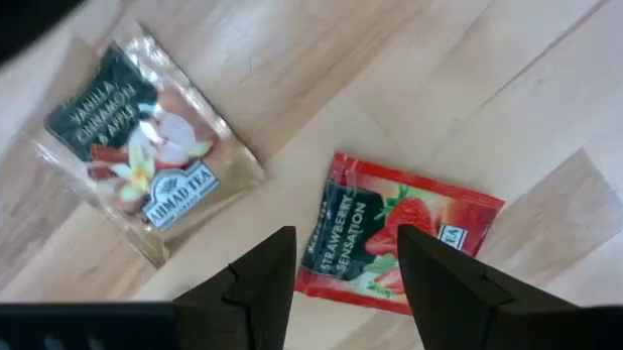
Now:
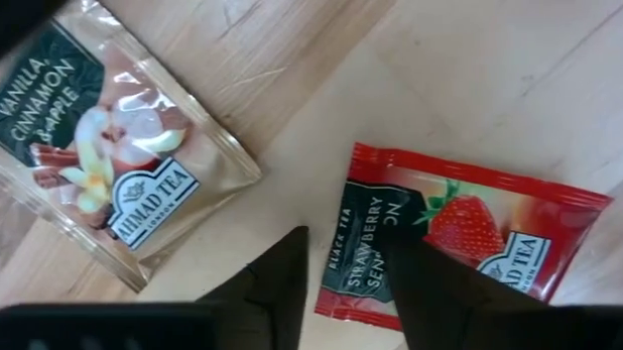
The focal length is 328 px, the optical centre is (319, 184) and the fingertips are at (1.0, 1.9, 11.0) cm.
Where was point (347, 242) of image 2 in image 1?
[322, 230]
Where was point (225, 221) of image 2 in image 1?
[236, 212]
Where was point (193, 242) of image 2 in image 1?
[209, 228]
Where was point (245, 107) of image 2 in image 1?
[258, 128]
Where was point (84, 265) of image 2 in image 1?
[113, 245]
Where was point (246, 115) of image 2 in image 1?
[258, 134]
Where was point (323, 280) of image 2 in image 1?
[302, 261]
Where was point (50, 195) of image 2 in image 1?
[98, 185]
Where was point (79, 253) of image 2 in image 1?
[110, 235]
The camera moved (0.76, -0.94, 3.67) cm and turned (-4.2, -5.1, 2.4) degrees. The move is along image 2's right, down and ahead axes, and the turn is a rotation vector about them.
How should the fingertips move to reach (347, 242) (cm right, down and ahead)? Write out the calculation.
Match in image 1: (322, 230)
Lens distortion: small
Without the rotation = (322, 230) rotated by (4.2, 5.1, -2.4) degrees = (353, 205)
Disparity in y = 205 − 242 = -37 px
Pixels from centre = 205 − 184 = 21 px
Depth = (focal length × move down − pixels from centre × move ahead) / disparity = (328 × (-0.94) − 21 × 3.67) / (-37) = (-308.32 − 77.07) / (-37) = -385.39 / (-37) = 10.4 cm
Right of the camera = (x − centre x) × depth / focal length = (347 − 319) × 10.4 / 328 = 0.9 cm
Down from the camera = (y − centre y) × depth / focal length = (242 − 184) × 10.4 / 328 = 1.8 cm
Offset = (right, down, depth) − fingertips = (0.9, 1.8, 10.4) − (1.0, 1.9, 11.0) = (-0.1, -0.1, -0.6) cm
Between the fingers? yes
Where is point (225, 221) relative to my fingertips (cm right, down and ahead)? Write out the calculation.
Match in image 1: (236, 212)
Lens distortion: small
Without the rotation = (236, 212) rotated by (4.2, 5.1, -2.4) degrees = (267, 190)
Disparity in x = 267 − 225 = 42 px
Pixels from centre = 267 − 319 = -52 px
Depth = (focal length × move right − pixels from centre × move ahead) / disparity = (328 × 0.76 − (-52) × 3.67) / 42 = (249.28 − (-190.84)) / 42 = 440.12 / 42 = 10.5 cm
Right of the camera = (x − centre x) × depth / focal length = (225 − 319) × 10.5 / 328 = -3.0 cm
Down from the camera = (y − centre y) × depth / focal length = (221 − 184) × 10.5 / 328 = 1.2 cm
Offset = (right, down, depth) − fingertips = (-3.0, 1.2, 10.5) − (1.0, 1.9, 11.0) = (-4.0, -0.7, -0.5) cm
Between the fingers? maybe
